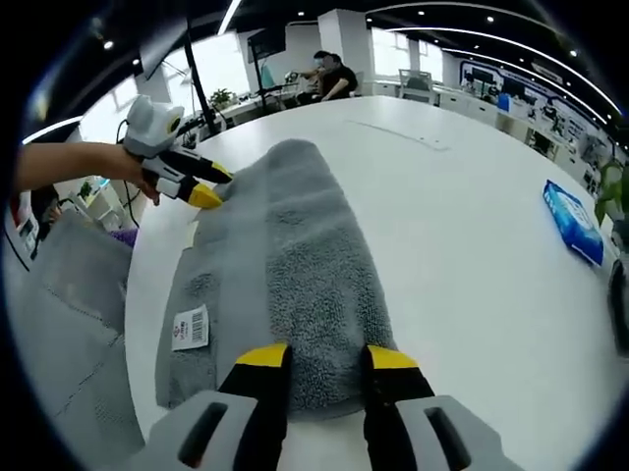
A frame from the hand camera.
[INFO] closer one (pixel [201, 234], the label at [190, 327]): The label at [190, 327].
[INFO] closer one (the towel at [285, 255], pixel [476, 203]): The towel at [285, 255].
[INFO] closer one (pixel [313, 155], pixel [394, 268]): Pixel [394, 268].
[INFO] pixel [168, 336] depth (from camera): 5.1 inches.
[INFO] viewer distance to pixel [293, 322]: 4.6 inches.
